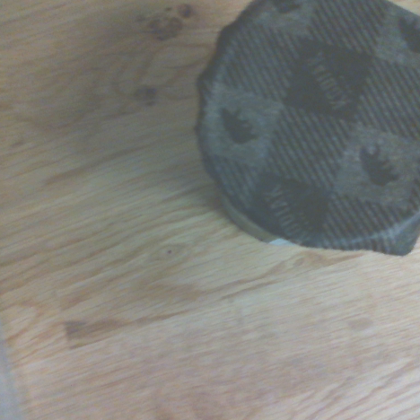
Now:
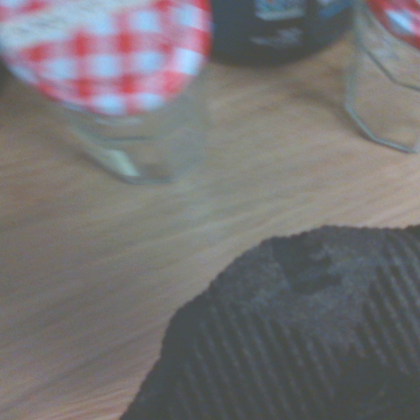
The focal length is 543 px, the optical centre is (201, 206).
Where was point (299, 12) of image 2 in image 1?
out of view
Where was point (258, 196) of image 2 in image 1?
out of view
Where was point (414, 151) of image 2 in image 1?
out of view
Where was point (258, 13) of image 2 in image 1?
out of view
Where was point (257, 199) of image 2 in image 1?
out of view
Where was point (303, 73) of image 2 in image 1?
out of view
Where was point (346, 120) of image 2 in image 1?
out of view
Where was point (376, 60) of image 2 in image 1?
out of view
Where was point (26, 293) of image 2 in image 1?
out of view
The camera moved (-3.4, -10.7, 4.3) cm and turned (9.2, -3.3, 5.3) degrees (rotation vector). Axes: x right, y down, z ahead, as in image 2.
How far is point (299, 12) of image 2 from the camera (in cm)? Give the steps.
Same point in image 1: out of view, so can't triangulate
Depth ≈ 25.2 cm
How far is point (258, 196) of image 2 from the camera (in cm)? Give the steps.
Same point in image 1: out of view, so can't triangulate
Depth ≈ 28.0 cm
